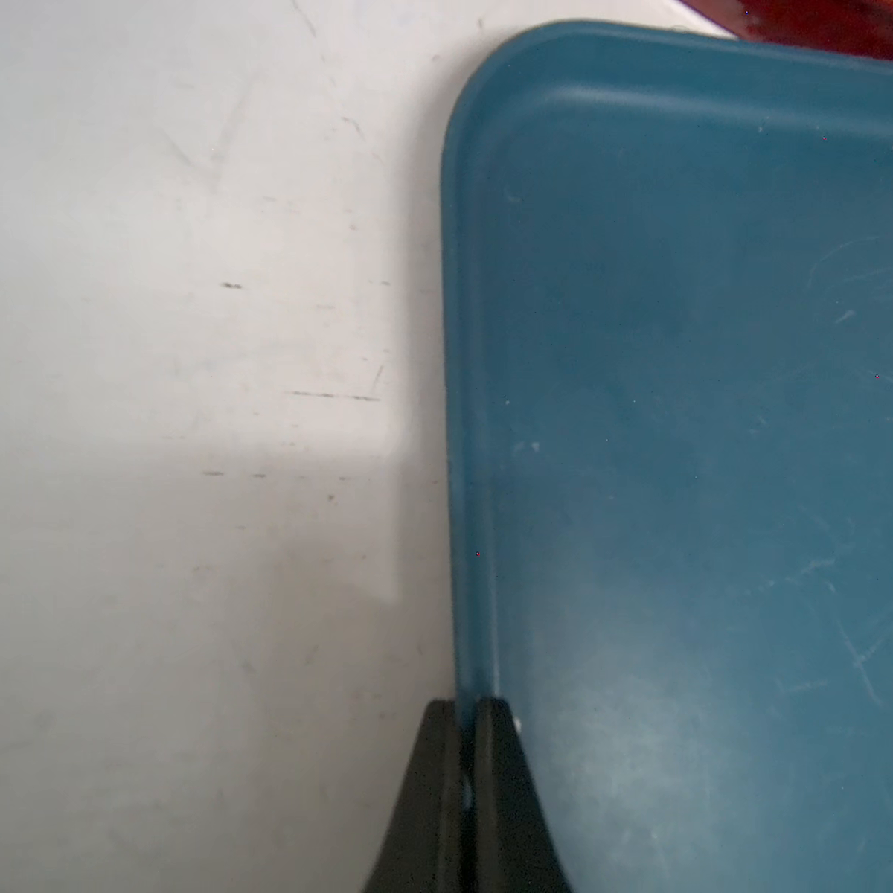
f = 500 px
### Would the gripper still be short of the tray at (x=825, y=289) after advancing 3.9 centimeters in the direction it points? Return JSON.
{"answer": true}

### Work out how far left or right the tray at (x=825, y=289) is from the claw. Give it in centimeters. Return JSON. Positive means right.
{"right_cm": 8.2}

